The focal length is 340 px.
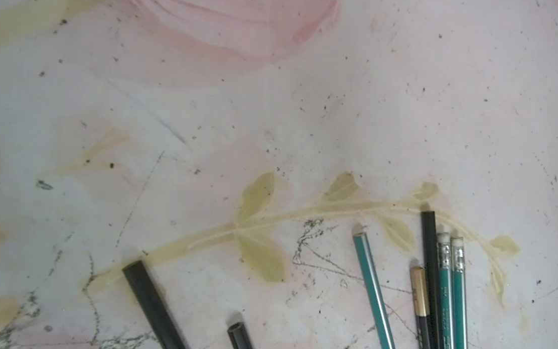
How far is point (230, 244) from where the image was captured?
0.16 m

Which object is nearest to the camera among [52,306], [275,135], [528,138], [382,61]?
[52,306]

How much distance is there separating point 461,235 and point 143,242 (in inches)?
6.94

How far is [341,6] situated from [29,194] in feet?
0.53

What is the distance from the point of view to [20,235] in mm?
140

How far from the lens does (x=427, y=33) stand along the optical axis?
20.0cm

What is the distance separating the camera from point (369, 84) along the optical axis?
186 mm

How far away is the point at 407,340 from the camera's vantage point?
0.18 meters

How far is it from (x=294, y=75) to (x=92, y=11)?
0.09 meters

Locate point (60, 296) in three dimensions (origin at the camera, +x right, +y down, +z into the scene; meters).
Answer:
(-0.081, 0.044, 0.141)

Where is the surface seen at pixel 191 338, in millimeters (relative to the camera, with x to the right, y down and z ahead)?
(-37, 67, 151)

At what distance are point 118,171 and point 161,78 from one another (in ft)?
0.14

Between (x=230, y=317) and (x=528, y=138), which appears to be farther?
(x=528, y=138)

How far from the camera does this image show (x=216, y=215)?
0.16 metres

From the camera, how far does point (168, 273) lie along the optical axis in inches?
5.97

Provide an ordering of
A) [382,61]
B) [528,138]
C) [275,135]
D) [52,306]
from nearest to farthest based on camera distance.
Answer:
1. [52,306]
2. [275,135]
3. [382,61]
4. [528,138]

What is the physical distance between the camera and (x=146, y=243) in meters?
0.15

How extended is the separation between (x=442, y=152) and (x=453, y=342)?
107 mm

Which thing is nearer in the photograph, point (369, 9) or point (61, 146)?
point (61, 146)

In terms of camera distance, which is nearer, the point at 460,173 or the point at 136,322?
the point at 136,322

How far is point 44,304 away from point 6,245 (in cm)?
2.4

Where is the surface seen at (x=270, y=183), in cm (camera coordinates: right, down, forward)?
(-0.3, 0.4, 16.6)

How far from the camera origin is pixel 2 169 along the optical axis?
14.1cm
